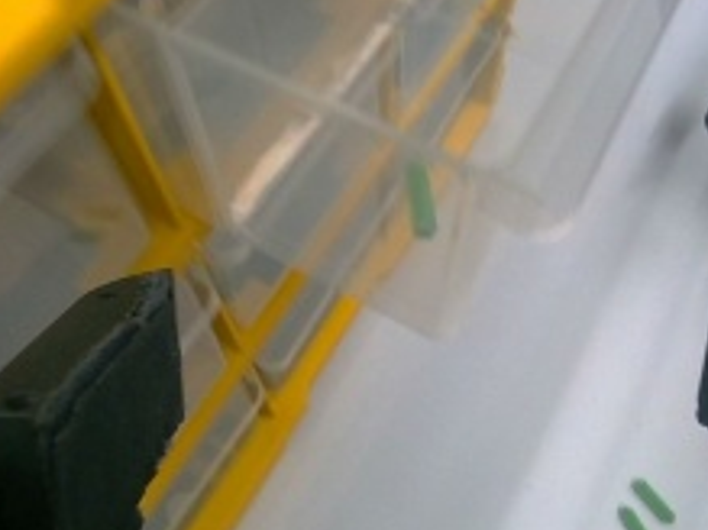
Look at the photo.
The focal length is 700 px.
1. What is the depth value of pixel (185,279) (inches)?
Approximately 8.4 inches
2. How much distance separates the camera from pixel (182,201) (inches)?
Approximately 7.3 inches
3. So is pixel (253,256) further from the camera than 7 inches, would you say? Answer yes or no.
Yes
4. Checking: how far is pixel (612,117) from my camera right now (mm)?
Approximately 123 millimeters
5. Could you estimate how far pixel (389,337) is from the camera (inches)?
Approximately 16.3 inches
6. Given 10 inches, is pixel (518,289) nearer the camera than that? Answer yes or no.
No
